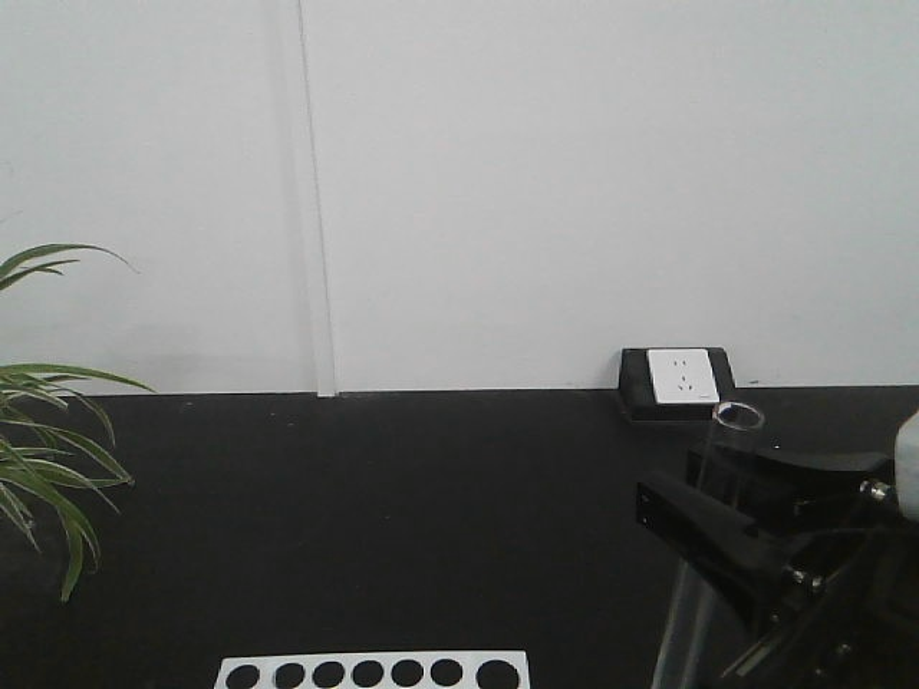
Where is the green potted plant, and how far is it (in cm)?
(50, 465), 65.5 cm
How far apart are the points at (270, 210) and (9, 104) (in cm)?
33.2
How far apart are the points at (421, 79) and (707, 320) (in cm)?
52.1
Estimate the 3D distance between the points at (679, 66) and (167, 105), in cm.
64.0
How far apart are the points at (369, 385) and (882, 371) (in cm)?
76.2
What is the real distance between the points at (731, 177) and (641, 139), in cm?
13.7
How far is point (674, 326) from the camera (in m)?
1.018
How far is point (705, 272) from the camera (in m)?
0.987
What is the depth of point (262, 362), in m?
1.027
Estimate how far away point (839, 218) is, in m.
0.958
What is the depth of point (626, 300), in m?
0.998
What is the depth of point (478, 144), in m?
0.903
